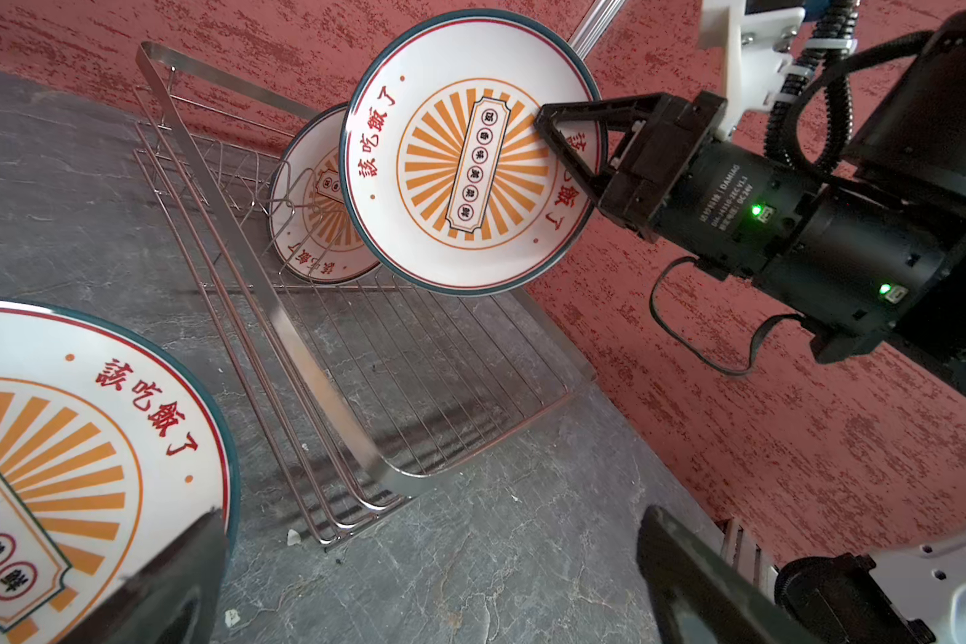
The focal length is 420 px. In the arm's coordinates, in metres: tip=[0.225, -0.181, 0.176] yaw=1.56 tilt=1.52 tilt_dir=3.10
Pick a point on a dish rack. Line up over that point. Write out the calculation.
Dish rack: pixel (293, 339)
Going straight down, the gripper lands: below the picture
Gap right in the picture: about -0.039 m
Gap up in the picture: about 0.115 m
Picture right, in the arm's axes = (cos(yaw), sin(yaw)) = (cos(1.56), sin(1.56)) = (0.011, 1.000)
Picture up, in the arm's axes = (-sin(yaw), cos(yaw)) = (-1.000, 0.011)
Move = gap right * picture right + gap up * picture up = -0.039 * (0.011, 1.000) + 0.115 * (-1.000, 0.011) = (-0.115, -0.038) m
Target = tip + move = (0.225, -0.181) + (-0.115, -0.038) = (0.110, -0.219) m
Distance to move = sqrt((-0.115)^2 + (-0.038)^2) = 0.121 m
Lined up to begin with (within 0.02 m)? 0.121 >= 0.02, so no
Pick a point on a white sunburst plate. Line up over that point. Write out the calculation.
White sunburst plate: pixel (459, 151)
Going straight down, the gripper lands: below the picture
Gap right in the picture: about 0.004 m
Gap up in the picture: about 0.243 m
Picture right, in the arm's axes = (cos(yaw), sin(yaw)) = (cos(1.56), sin(1.56)) = (0.011, 1.000)
Picture up, in the arm's axes = (-sin(yaw), cos(yaw)) = (-1.000, 0.011)
Move = gap right * picture right + gap up * picture up = 0.004 * (0.011, 1.000) + 0.243 * (-1.000, 0.011) = (-0.243, 0.007) m
Target = tip + move = (0.225, -0.181) + (-0.243, 0.007) = (-0.018, -0.174) m
Distance to move = sqrt((-0.243)^2 + 0.007^2) = 0.243 m
Lined up to begin with (within 0.02 m)? 0.243 >= 0.02, so no
